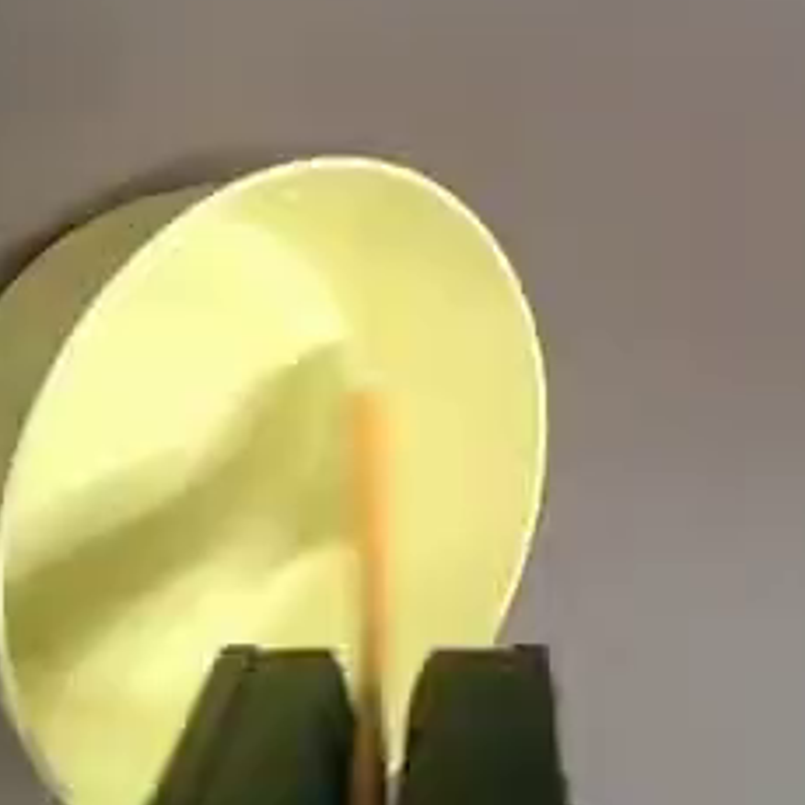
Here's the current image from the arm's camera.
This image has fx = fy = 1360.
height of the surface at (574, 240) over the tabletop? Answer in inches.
0.0 inches
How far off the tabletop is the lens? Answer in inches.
8.2 inches
